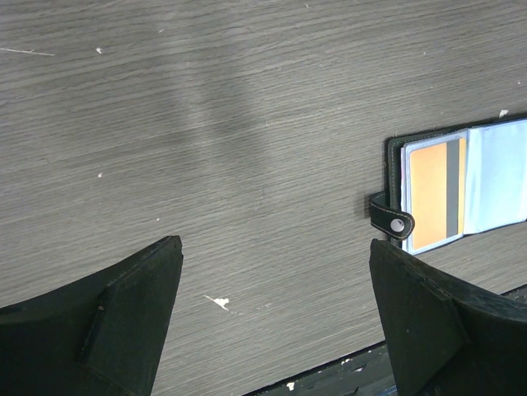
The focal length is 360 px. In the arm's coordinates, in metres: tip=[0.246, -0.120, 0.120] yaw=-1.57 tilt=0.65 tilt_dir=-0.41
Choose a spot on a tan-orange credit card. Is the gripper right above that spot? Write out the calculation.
Tan-orange credit card: at (436, 161)
Spot straight below the gripper: (230, 183)
Gap right in the image ≈ 0.163 m
Gap up in the image ≈ 0.010 m
Image right, in the arm's axes = (cos(yaw), sin(yaw)) = (cos(-1.57), sin(-1.57)) = (0.001, -1.000)
Image up, in the arm's axes = (-sin(yaw), cos(yaw)) = (1.000, 0.001)
Move = gap right × image right + gap up × image up = 0.163 × (0.001, -1.000) + 0.010 × (1.000, 0.001) = (0.010, -0.163) m
New position = tip + move = (0.246, -0.120) + (0.010, -0.163) = (0.256, -0.283) m
Length of the move = √(0.010² + (-0.163)²) = 0.163 m
Lined up (within 0.02 m)? 0.163 ≥ 0.02, so no
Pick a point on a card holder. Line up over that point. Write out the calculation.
Card holder: at (461, 175)
Spot straight below the gripper: (230, 183)
Gap right in the image ≈ 0.191 m
Gap up in the image ≈ -0.003 m
Image right, in the arm's axes = (cos(yaw), sin(yaw)) = (cos(-1.57), sin(-1.57)) = (0.001, -1.000)
Image up, in the arm's axes = (-sin(yaw), cos(yaw)) = (1.000, 0.001)
Move = gap right × image right + gap up × image up = 0.191 × (0.001, -1.000) + (-0.003) × (1.000, 0.001) = (-0.003, -0.191) m
New position = tip + move = (0.246, -0.120) + (-0.003, -0.191) = (0.243, -0.311) m
Length of the move = √((-0.003)² + (-0.191)²) = 0.191 m
Lined up before moving (within 0.02 m)? 0.191 ≥ 0.02, so no
